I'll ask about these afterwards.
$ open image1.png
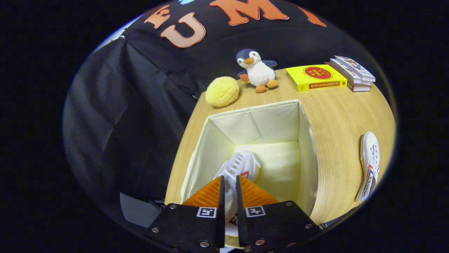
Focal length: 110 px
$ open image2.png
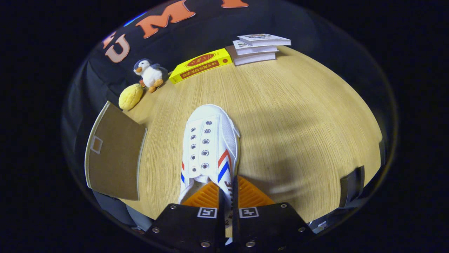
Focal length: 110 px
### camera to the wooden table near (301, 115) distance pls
18.1 cm

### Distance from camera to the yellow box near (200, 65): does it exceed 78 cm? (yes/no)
no

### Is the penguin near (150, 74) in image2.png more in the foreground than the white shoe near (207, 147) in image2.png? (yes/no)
no

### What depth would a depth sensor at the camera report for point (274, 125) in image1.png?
22.6 cm

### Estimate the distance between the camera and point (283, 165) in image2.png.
15.0 cm

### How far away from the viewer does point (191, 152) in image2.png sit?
15.4 cm

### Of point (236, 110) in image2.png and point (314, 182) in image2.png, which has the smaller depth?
point (314, 182) in image2.png

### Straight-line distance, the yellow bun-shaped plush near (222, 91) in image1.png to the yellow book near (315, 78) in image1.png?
39.4 cm

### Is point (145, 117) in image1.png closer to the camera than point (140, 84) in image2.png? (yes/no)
no

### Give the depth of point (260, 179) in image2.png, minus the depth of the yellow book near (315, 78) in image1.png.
-15.6 cm

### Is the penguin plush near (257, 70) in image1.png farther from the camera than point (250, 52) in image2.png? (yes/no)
yes

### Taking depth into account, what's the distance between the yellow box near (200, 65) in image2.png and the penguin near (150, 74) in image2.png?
26.7 cm

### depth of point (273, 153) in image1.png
28.2 cm

